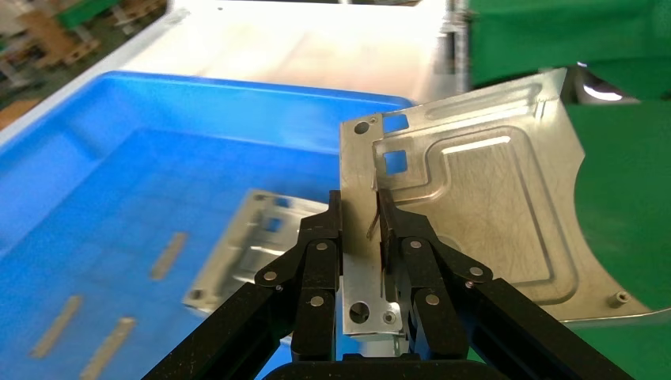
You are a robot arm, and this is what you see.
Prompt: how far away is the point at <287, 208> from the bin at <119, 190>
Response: 0.201 m

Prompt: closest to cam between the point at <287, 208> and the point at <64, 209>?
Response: the point at <287, 208>

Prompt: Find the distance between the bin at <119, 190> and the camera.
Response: 0.365 m

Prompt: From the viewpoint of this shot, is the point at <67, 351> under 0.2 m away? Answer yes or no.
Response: no

